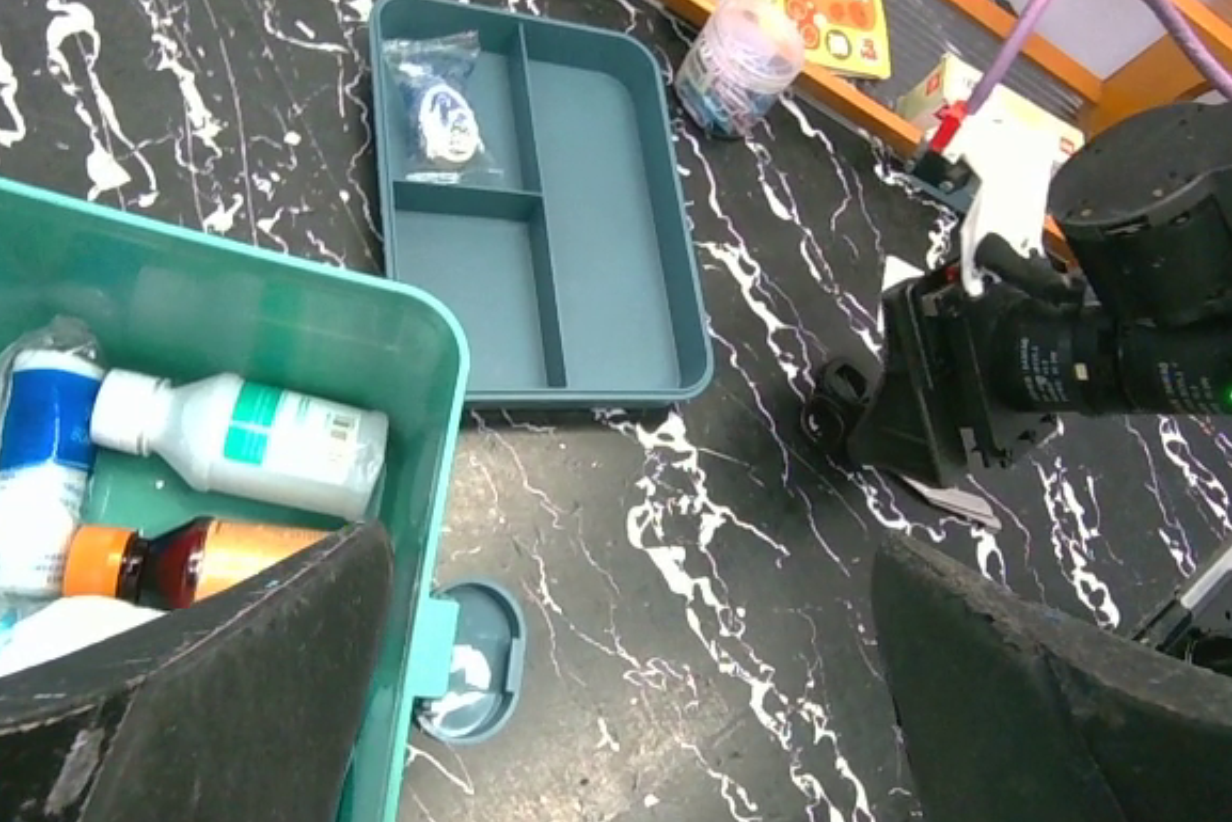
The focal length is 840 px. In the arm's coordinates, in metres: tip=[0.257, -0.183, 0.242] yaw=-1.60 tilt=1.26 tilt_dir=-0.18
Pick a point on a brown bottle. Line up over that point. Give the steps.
Brown bottle: pixel (169, 571)
Where the gripper would land: (460, 633)
Error right in the picture ≈ -0.087 m
Error up in the picture ≈ 0.022 m
Picture right, in the arm's axes = (cos(yaw), sin(yaw)) = (cos(-1.60), sin(-1.60)) = (-0.029, -1.000)
Picture up, in the arm's axes = (-sin(yaw), cos(yaw)) = (1.000, -0.029)
Move = error right * picture right + error up * picture up = -0.087 * (-0.029, -1.000) + 0.022 * (1.000, -0.029) = (0.025, 0.086) m
Target = tip + move = (0.257, -0.183) + (0.025, 0.086) = (0.282, -0.097) m
Length of the move = sqrt(0.025^2 + 0.086^2) = 0.090 m
Lined up before moving (within 0.02 m)? 0.090 >= 0.02, so no
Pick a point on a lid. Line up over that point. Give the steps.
Lid: pixel (477, 703)
Where the gripper would land: (460, 633)
Error right in the picture ≈ 0.008 m
Error up in the picture ≈ -0.020 m
Picture right, in the arm's axes = (cos(yaw), sin(yaw)) = (cos(-1.60), sin(-1.60)) = (-0.029, -1.000)
Picture up, in the arm's axes = (-sin(yaw), cos(yaw)) = (1.000, -0.029)
Move = error right * picture right + error up * picture up = 0.008 * (-0.029, -1.000) + (-0.020) * (1.000, -0.029) = (-0.020, -0.007) m
Target = tip + move = (0.257, -0.183) + (-0.020, -0.007) = (0.237, -0.190) m
Length of the move = sqrt((-0.020)^2 + (-0.007)^2) = 0.021 m
Lined up before moving (within 0.02 m)? 0.021 >= 0.02, so no
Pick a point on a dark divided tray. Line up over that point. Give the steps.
Dark divided tray: pixel (562, 265)
Where the gripper would land: (460, 633)
Error right in the picture ≈ 0.060 m
Error up in the picture ≈ 0.202 m
Picture right, in the arm's axes = (cos(yaw), sin(yaw)) = (cos(-1.60), sin(-1.60)) = (-0.029, -1.000)
Picture up, in the arm's axes = (-sin(yaw), cos(yaw)) = (1.000, -0.029)
Move = error right * picture right + error up * picture up = 0.060 * (-0.029, -1.000) + 0.202 * (1.000, -0.029) = (0.200, -0.066) m
Target = tip + move = (0.257, -0.183) + (0.200, -0.066) = (0.457, -0.249) m
Length of the move = sqrt(0.200^2 + (-0.066)^2) = 0.211 m
Lined up before moving (within 0.02 m)? 0.211 >= 0.02, so no
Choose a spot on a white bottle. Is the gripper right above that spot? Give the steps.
White bottle: pixel (246, 438)
Where the gripper would land: (460, 633)
Error right in the picture ≈ -0.070 m
Error up in the picture ≈ 0.072 m
Picture right, in the arm's axes = (cos(yaw), sin(yaw)) = (cos(-1.60), sin(-1.60)) = (-0.029, -1.000)
Picture up, in the arm's axes = (-sin(yaw), cos(yaw)) = (1.000, -0.029)
Move = error right * picture right + error up * picture up = -0.070 * (-0.029, -1.000) + 0.072 * (1.000, -0.029) = (0.074, 0.068) m
Target = tip + move = (0.257, -0.183) + (0.074, 0.068) = (0.331, -0.115) m
Length of the move = sqrt(0.074^2 + 0.068^2) = 0.100 m
Lined up (within 0.02 m)? 0.100 >= 0.02, so no
